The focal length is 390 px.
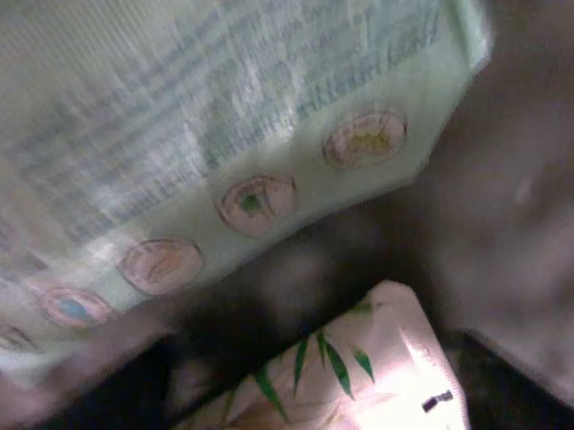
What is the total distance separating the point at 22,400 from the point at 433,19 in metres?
0.132

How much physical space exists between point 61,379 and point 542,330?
126mm

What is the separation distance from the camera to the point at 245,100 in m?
0.052

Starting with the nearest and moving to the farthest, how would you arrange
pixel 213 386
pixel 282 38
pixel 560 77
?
pixel 282 38 → pixel 560 77 → pixel 213 386

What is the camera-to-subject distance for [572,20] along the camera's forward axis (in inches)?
2.85

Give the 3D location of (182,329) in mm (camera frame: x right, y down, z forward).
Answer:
(-26, 29, 99)

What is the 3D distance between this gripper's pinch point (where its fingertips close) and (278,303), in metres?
0.015

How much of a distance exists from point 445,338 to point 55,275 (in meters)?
0.087

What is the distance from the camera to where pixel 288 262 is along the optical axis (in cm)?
9.2

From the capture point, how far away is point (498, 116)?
0.079m

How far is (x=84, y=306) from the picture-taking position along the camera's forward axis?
0.071 meters

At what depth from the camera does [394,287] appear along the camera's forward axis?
3.50 inches

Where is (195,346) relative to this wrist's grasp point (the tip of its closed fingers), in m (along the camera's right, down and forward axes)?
(-0.030, 0.000, 0.006)

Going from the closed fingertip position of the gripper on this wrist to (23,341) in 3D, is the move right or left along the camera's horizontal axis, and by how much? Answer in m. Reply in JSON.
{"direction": "left", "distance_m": 0.057}

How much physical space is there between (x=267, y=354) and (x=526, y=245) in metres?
0.069

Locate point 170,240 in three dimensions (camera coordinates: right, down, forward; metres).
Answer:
(-0.018, 0.004, 0.063)

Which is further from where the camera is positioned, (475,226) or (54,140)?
(475,226)

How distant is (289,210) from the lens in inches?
2.58

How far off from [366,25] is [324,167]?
21 millimetres

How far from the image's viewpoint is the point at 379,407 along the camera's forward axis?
0.254ft

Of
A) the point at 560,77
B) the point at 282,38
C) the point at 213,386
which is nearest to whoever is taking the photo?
the point at 282,38

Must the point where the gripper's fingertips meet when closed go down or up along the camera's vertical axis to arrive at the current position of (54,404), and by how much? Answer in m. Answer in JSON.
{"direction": "down", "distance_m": 0.017}

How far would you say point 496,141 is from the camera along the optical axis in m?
0.080

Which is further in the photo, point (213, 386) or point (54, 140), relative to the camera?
point (213, 386)

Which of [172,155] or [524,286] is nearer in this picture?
[172,155]

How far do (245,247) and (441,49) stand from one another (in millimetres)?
43

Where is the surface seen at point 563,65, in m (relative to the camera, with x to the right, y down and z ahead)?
(0.057, -0.031, 0.075)
